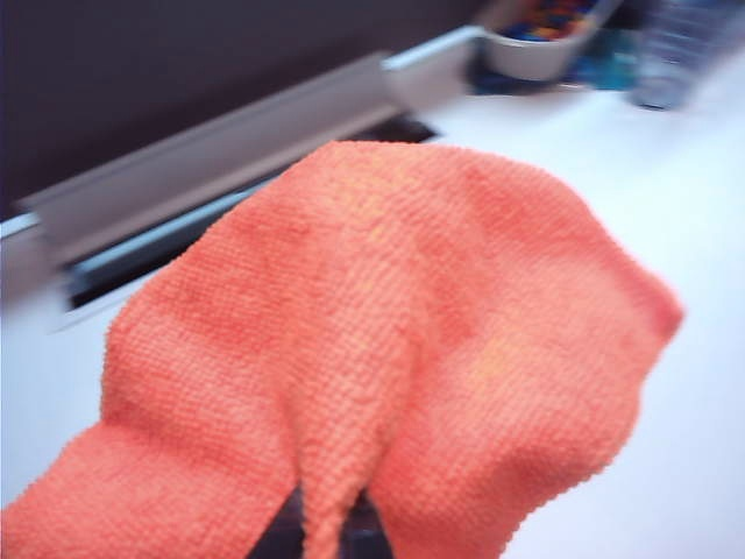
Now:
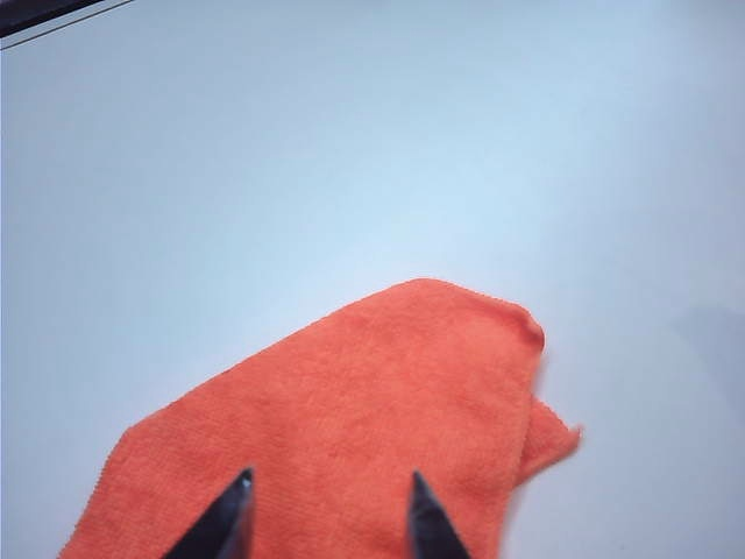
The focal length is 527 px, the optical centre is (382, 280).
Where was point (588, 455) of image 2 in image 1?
out of view
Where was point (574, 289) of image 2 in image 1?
out of view
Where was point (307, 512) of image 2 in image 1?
out of view
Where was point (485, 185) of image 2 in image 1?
out of view
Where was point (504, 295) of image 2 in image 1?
out of view
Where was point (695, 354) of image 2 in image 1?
out of view
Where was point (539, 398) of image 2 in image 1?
out of view
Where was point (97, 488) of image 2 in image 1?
out of view
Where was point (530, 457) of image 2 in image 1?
out of view
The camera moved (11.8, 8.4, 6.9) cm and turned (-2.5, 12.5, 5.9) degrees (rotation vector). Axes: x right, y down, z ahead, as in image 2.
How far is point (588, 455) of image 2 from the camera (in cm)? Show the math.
Same point in image 1: out of view, so can't triangulate
Depth ≈ 21.0 cm
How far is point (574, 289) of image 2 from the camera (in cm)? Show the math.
Same point in image 1: out of view, so can't triangulate
Depth ≈ 25.8 cm
